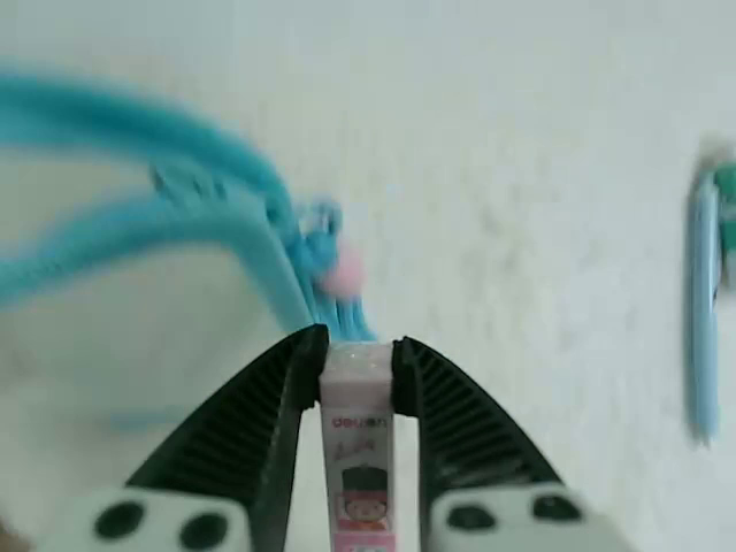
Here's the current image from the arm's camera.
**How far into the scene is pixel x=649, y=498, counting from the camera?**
about 275 mm

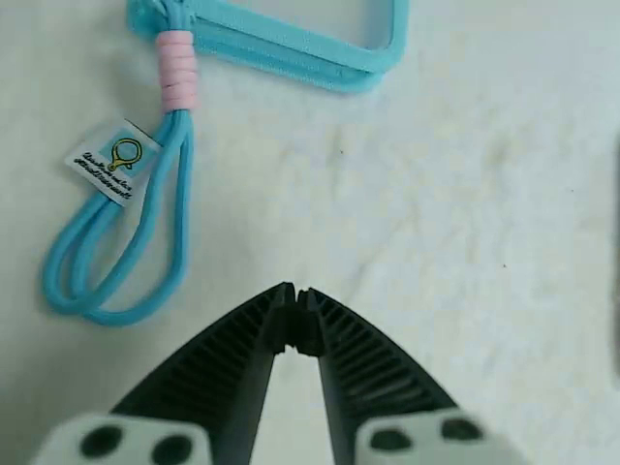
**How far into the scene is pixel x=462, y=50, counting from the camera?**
about 239 mm

